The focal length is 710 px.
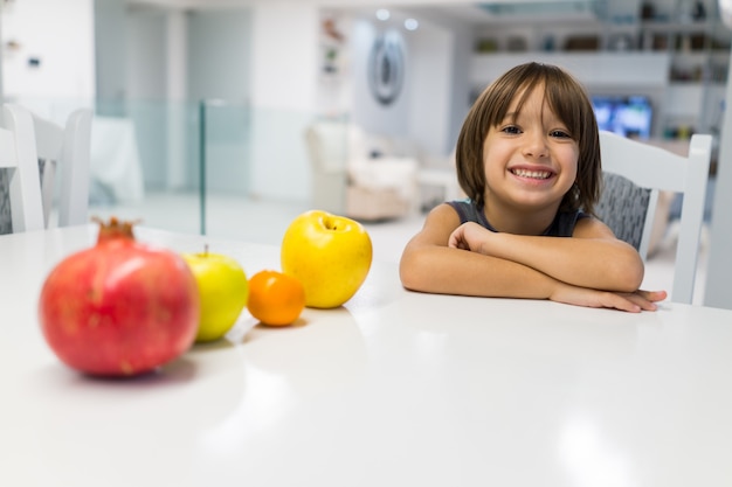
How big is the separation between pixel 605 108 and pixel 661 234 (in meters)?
5.00

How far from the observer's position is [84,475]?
16.1 inches

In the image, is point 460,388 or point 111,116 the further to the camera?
point 111,116

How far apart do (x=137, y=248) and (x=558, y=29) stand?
1069 centimetres

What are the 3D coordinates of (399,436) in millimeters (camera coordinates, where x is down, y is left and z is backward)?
(131, -23, -482)

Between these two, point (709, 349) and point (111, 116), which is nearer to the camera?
point (709, 349)

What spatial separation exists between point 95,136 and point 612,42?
24.8 feet

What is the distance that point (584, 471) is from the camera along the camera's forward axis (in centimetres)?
44

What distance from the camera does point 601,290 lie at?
3.11 ft

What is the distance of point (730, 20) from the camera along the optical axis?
2447 millimetres

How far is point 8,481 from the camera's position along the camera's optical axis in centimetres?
40

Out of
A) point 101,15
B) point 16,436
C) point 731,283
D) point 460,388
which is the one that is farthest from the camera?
point 101,15

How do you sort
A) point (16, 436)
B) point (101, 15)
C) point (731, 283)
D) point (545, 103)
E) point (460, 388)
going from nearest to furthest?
point (16, 436) → point (460, 388) → point (545, 103) → point (731, 283) → point (101, 15)

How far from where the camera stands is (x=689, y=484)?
442mm

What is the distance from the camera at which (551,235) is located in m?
1.28

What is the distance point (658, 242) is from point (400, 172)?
2.29m

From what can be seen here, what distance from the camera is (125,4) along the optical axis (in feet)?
23.6

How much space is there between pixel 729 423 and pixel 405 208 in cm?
607

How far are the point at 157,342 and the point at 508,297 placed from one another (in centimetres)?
54

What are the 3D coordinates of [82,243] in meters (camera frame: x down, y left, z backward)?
(0.00, 0.47, -1.17)

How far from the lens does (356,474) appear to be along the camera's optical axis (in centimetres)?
43

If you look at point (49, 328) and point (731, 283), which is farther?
point (731, 283)

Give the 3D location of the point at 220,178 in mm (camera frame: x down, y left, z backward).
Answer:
(-361, 803, -3918)
